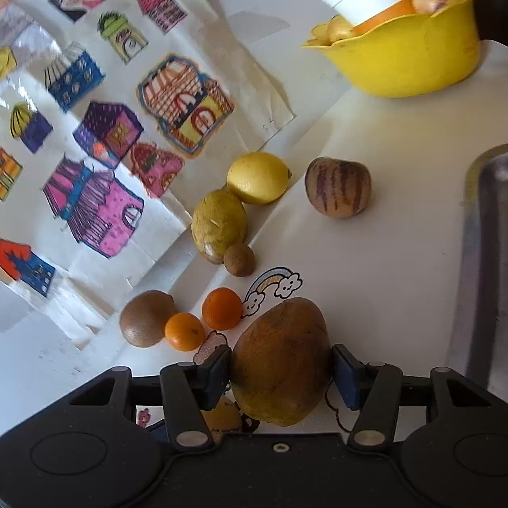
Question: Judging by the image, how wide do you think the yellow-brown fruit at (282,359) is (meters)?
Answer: 0.042

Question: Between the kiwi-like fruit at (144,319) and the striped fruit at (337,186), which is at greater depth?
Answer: kiwi-like fruit

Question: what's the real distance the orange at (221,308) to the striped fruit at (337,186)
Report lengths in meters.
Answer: 0.121

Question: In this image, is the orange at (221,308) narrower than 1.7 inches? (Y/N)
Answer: Y

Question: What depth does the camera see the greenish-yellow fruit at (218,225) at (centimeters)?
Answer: 26.0

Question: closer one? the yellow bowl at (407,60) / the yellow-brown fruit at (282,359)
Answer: yellow-brown fruit

